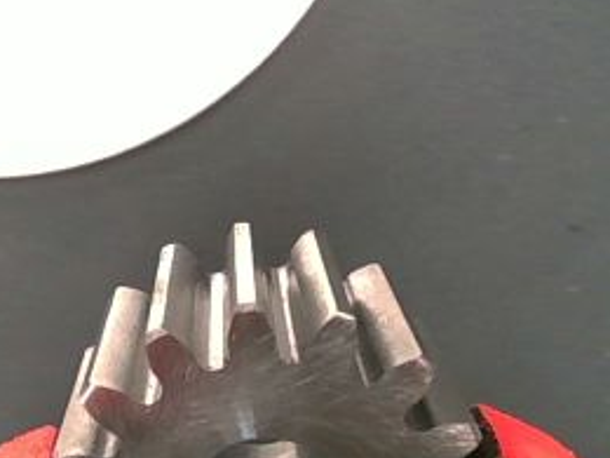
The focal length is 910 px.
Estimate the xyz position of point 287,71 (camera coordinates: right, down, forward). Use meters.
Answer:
(-0.004, -0.028, 0.163)

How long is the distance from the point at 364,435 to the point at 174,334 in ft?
0.066

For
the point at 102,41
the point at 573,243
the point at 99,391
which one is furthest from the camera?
the point at 573,243

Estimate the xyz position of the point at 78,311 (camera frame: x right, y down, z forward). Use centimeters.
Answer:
(-4.2, 1.5, 16.6)

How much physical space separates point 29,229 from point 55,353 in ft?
0.080

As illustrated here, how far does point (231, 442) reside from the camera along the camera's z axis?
83 mm

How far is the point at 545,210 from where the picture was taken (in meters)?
0.177

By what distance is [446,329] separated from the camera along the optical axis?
0.178m

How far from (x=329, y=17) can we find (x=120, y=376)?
9.8cm

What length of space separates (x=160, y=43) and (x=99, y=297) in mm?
48

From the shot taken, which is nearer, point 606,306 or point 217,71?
point 217,71

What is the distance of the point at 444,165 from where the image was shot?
0.172m

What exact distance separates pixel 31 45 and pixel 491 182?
0.087 m

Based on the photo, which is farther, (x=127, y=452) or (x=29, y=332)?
(x=29, y=332)

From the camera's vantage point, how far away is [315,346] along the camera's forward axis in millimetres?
81

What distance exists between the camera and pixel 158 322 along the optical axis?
0.081 m

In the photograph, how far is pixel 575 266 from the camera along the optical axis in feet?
0.589

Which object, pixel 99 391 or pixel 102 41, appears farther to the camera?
pixel 102 41

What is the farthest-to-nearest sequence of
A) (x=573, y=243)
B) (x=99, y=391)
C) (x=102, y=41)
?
(x=573, y=243) > (x=102, y=41) > (x=99, y=391)

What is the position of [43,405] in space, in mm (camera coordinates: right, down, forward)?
(-50, 34, 168)

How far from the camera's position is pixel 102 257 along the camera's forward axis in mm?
165

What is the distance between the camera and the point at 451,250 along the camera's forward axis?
175 mm

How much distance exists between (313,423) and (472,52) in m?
0.103
